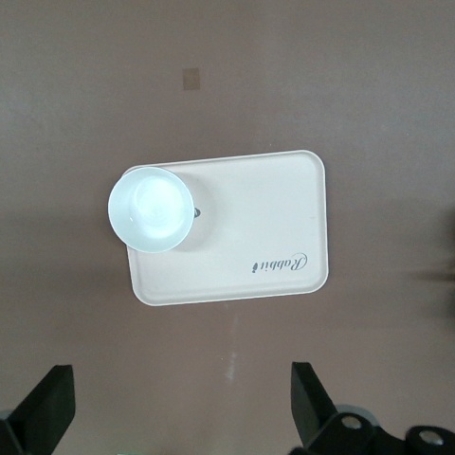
[INFO] the white bowl at (151, 206) offset left or right: 7.3 cm to the left
[INFO] the white bowl at (151, 206) observed depth: 54.0 cm
[INFO] TCP vertical move in camera frame for the white bowl at (151, 206): up
